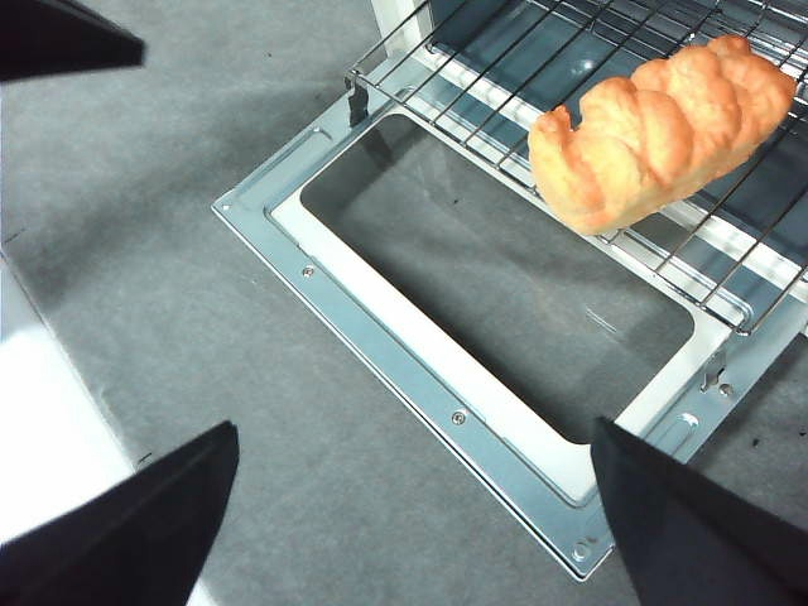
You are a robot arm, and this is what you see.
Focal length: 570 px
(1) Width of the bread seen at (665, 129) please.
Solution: Probably around 5.6 centimetres.
